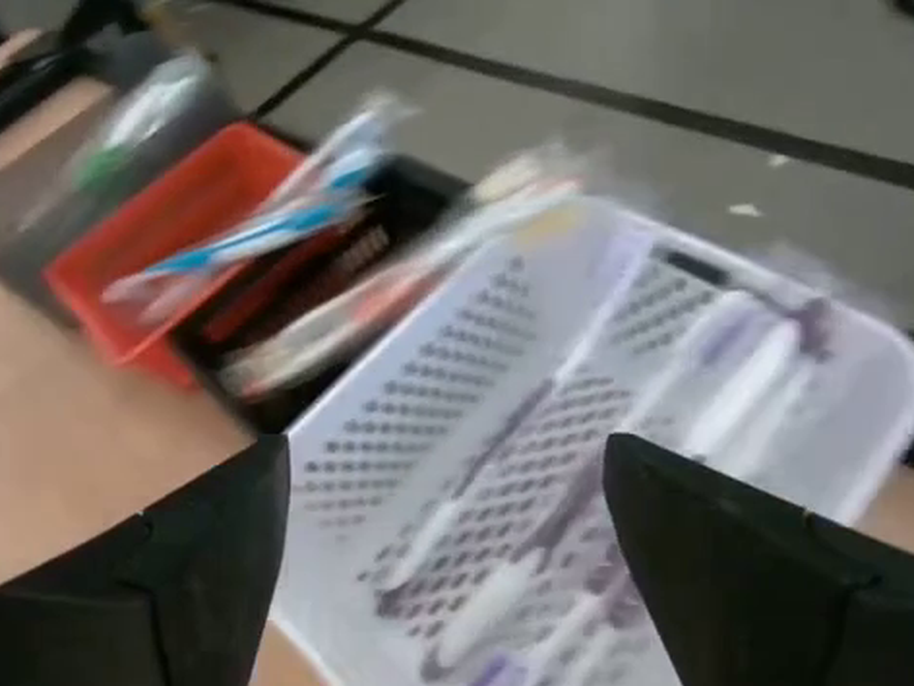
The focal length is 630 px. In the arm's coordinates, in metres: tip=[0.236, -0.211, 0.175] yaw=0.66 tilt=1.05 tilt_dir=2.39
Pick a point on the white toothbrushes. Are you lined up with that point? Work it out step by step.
White toothbrushes: pixel (752, 392)
Going straight down, the gripper lands at: (526, 656)
Offset right in the picture ≈ 0.089 m
Offset up in the picture ≈ 0.065 m
Picture right, in the arm's axes = (cos(yaw), sin(yaw)) = (cos(0.66), sin(0.66)) = (0.790, 0.613)
Picture up, in the arm's axes = (-sin(yaw), cos(yaw)) = (-0.613, 0.790)
Move = offset right × picture right + offset up × picture up = 0.089 × (0.790, 0.613) + 0.065 × (-0.613, 0.790) = (0.030, 0.106) m
Target = tip + move = (0.236, -0.211) + (0.030, 0.106) = (0.266, -0.105) m
Distance to move = √(0.030² + 0.106²) = 0.110 m
Lined up (within 0.02 m)? 0.110 ≥ 0.02, so no
